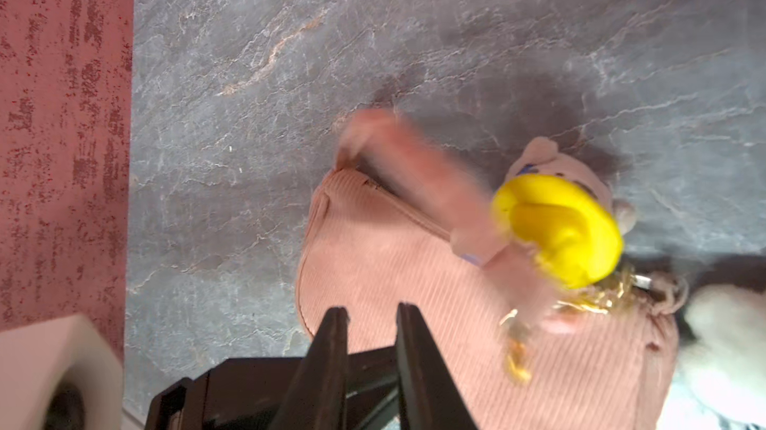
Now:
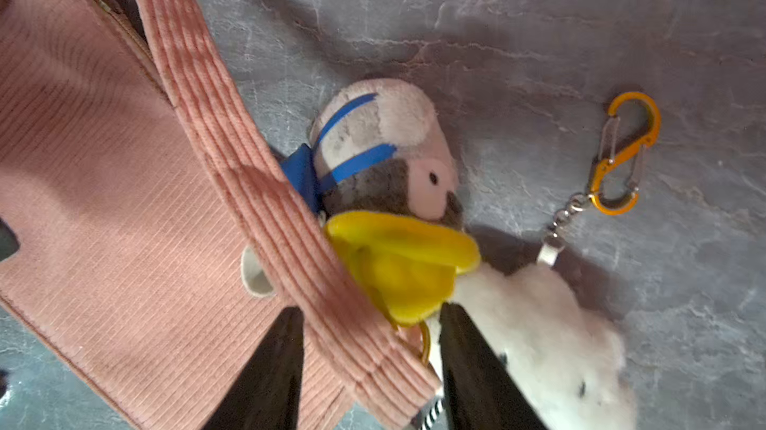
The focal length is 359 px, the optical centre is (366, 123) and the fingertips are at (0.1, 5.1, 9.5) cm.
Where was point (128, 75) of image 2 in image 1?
[396, 220]
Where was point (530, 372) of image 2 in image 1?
out of view
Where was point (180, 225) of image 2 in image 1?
[455, 313]
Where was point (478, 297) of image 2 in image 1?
[729, 315]
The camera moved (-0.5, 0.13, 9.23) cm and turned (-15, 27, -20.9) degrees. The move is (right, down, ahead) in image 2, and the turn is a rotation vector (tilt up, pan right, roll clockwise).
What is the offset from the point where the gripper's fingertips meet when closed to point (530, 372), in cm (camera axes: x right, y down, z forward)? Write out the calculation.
Match in image 1: out of view, so can't triangulate
Estimated depth ≈ 14.4 cm
Right of the camera ≈ 6.6 cm
Down from the camera ≈ 9.3 cm
From the fingertips = (right, down, depth) - fingertips = (6.6, 9.3, 14.4) - (0.1, 5.1, 9.5) = (6.5, 4.2, 4.9) cm
Between the fingers? no
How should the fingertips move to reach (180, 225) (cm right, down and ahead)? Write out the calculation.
Match in image 1: (455, 313)
Lens distortion: small, but non-square pixels can throw off triangulation
Estimated depth ≈ 17.5 cm
Right of the camera ≈ -9.1 cm
Down from the camera ≈ 4.7 cm
From the fingertips = (right, down, depth) - fingertips = (-9.1, 4.7, 17.5) - (0.1, 5.1, 9.5) = (-9.2, -0.4, 8.0) cm
Between the fingers? no
